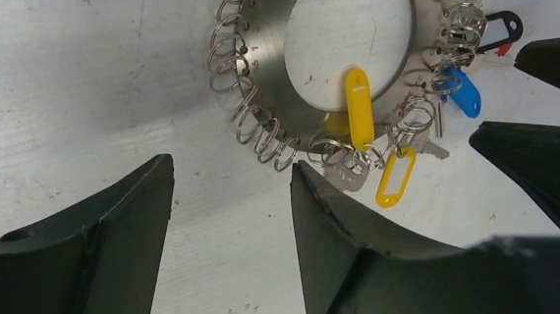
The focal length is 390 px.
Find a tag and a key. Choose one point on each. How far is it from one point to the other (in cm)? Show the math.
Tag: at (399, 168), depth: about 27.0 cm
Key: at (345, 180), depth: about 24.8 cm
Gap across the image: about 4.4 cm
Depth gap = 27.0 - 24.8 = 2.2 cm
Straight-line distance = sqrt(gap across the image^2 + depth gap^2) = sqrt(4.4^2 + 2.2^2) = 4.9 cm
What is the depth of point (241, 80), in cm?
20.0
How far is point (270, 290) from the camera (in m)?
0.27
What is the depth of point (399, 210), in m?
0.29
